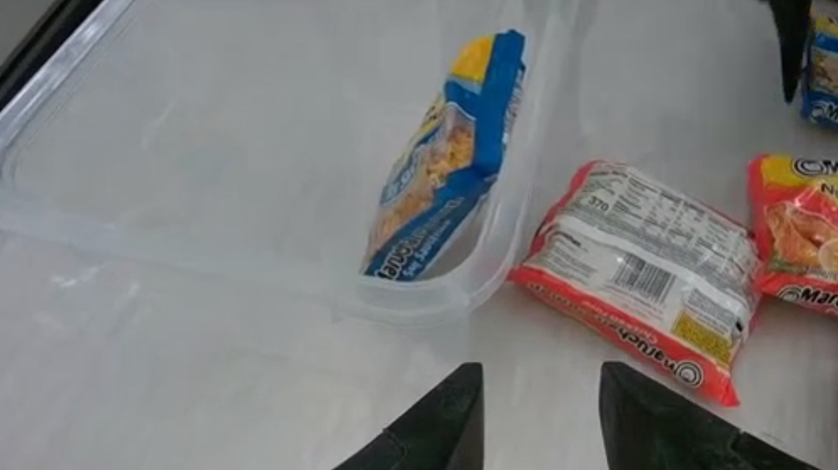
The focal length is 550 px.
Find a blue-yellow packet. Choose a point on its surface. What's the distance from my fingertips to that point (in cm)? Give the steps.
Where the fingertips would meet: pixel (547, 389), depth ≈ 11.0 cm
Blue-yellow packet: pixel (445, 170), depth ≈ 23.3 cm
Forward = object depth − fingertip depth = 23.3 − 11.0 = 12.3 cm
Right of the fingertips ≈ -3.2 cm
Down from the fingertips ≈ -7.1 cm
Distance = √(forward² + right² + down²) = √(12.3² + (-3.2)² + (-7.1)²) = 14.6 cm
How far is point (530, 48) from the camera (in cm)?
43.2
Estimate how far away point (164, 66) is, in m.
0.412
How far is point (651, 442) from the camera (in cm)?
7.8
